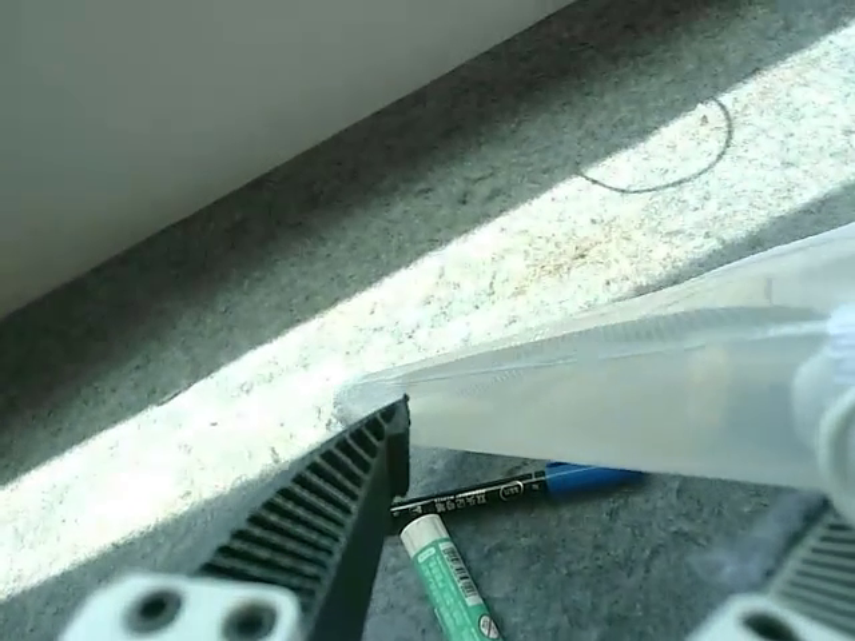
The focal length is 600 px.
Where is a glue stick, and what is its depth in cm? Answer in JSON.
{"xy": [464, 617], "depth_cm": 24.9}
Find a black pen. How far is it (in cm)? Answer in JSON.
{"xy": [556, 480], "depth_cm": 26.8}
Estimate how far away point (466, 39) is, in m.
0.476
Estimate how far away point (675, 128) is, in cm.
36.9
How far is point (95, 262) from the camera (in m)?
0.497
